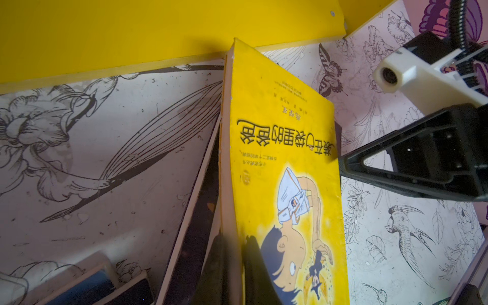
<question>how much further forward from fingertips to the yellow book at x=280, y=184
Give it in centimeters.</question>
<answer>4.1 centimeters from the fingertips.</answer>
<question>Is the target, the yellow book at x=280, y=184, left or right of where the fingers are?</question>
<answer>Right.</answer>
